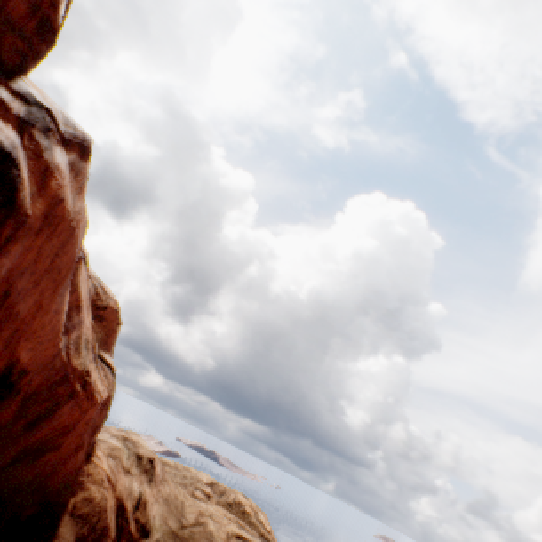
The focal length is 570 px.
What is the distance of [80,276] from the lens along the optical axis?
10.2 metres

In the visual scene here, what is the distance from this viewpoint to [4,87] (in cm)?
682

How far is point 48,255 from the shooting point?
24.1 feet

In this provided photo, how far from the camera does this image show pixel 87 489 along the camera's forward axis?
1019 centimetres

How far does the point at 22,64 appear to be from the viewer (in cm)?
768

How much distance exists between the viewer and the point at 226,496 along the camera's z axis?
60.3 feet

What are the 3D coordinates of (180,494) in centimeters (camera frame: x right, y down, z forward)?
(-261, 649, 1556)

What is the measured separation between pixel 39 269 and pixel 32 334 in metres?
1.24

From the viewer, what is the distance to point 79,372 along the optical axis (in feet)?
32.2

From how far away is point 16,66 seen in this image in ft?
24.8

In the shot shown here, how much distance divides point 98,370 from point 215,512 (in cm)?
710

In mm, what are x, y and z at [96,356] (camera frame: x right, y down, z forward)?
(-3747, 1900, 11995)

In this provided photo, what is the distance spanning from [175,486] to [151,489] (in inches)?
50.4

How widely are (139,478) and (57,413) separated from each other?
648 cm

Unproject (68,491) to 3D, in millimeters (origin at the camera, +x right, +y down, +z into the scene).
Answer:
(-3712, 4068, 9899)

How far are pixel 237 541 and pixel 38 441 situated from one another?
733 cm

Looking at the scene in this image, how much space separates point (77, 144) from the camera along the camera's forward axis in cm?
838

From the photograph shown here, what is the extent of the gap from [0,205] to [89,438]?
6.69 metres
